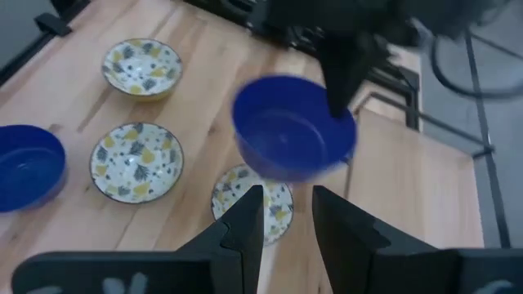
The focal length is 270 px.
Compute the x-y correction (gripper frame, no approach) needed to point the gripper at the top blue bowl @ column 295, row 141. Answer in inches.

The gripper should go 0.9 inches to the right and 1.3 inches down.

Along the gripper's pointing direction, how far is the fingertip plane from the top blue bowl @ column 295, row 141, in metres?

0.157 metres along the approach axis.

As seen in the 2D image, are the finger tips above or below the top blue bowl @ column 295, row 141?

The finger tips appear below the top blue bowl @ column 295, row 141 in the 2D image.

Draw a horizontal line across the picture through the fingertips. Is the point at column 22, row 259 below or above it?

The point at column 22, row 259 appears below the fingertips in the picture.

